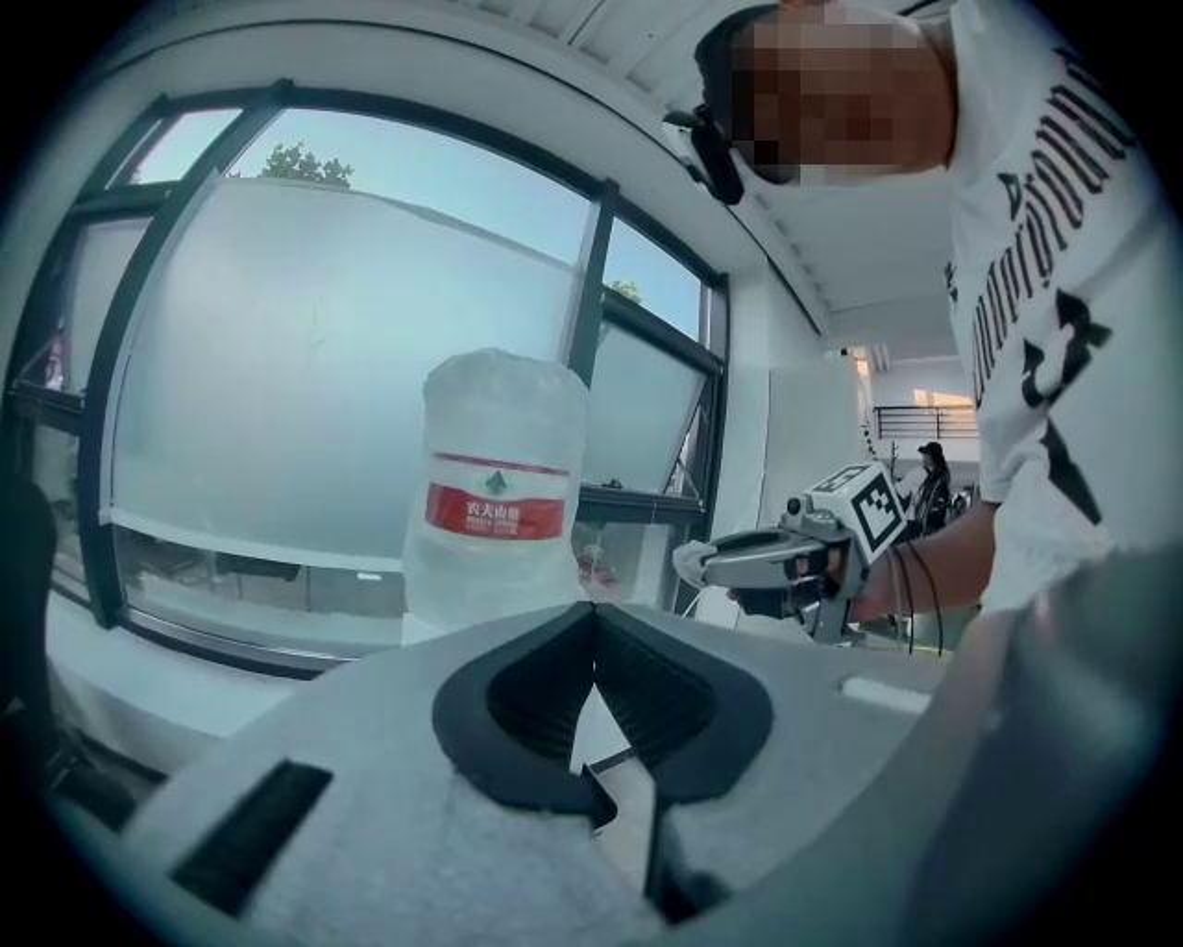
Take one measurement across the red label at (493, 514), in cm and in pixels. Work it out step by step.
True size ≈ 18.6 cm
Edges: (428, 507), (562, 523)
Size in the image = √((562 - 428)² + (523 - 507)²) = 135 px
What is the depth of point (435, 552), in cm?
34.1
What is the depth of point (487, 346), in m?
0.87
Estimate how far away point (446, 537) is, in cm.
33.6
